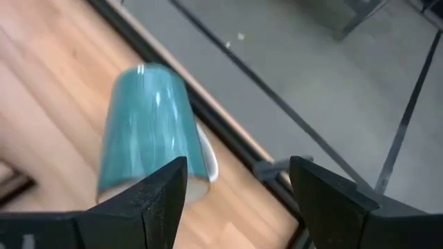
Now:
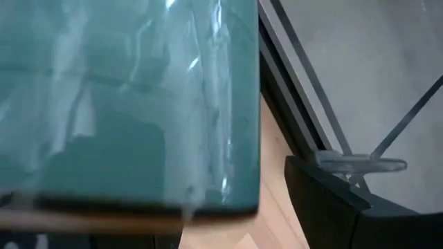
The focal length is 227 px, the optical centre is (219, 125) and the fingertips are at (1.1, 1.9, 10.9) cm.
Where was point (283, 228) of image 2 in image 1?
[256, 221]
